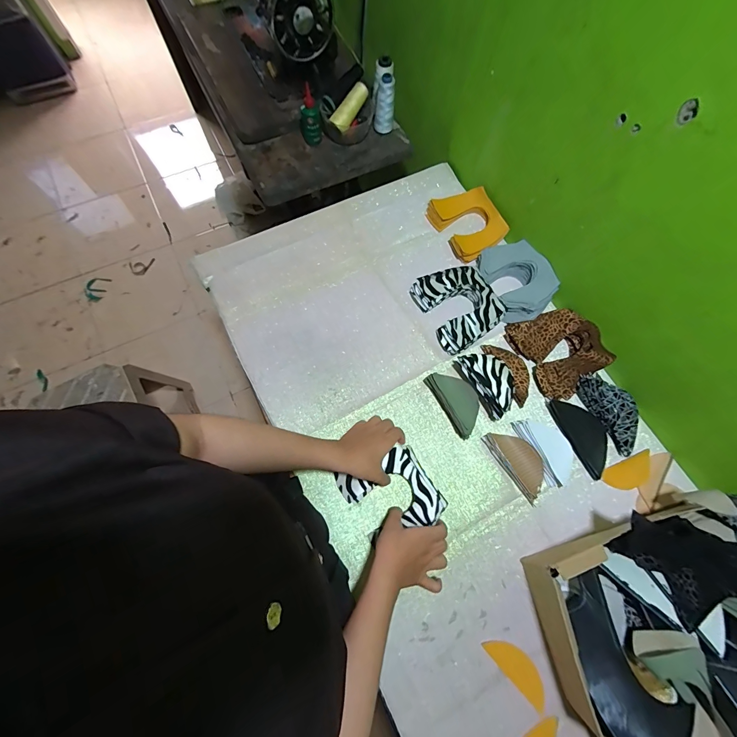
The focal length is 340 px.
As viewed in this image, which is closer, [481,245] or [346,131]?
[481,245]

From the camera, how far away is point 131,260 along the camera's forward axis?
147.6cm

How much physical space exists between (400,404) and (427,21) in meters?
0.768

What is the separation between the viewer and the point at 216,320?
4.759ft

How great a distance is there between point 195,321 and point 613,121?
4.770 feet

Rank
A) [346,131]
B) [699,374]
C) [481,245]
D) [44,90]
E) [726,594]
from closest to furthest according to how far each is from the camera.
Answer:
[726,594]
[699,374]
[481,245]
[346,131]
[44,90]

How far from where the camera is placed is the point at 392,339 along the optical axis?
647mm

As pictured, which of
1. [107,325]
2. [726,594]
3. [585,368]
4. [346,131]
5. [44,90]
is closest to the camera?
[726,594]

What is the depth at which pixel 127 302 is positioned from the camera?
1.431 m

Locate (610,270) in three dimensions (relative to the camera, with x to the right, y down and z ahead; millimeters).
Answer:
(397, -162, 554)

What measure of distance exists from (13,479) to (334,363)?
48.3 cm

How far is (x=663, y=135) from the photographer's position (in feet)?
1.333

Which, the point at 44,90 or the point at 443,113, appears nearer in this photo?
the point at 443,113

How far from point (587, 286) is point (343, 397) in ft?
1.582

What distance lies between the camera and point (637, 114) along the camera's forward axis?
0.421 meters

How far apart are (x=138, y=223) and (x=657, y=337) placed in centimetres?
196.7

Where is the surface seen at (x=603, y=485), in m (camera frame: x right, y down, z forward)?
(0.397, 0.197, 0.569)

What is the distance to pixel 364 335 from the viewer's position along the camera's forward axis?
0.653 m

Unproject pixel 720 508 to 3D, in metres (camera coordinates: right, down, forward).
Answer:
(0.483, 0.192, 0.463)

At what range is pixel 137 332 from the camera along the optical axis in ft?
4.533

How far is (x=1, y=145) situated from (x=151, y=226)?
0.910m

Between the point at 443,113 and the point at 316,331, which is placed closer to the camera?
the point at 316,331

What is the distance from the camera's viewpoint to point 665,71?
380 millimetres
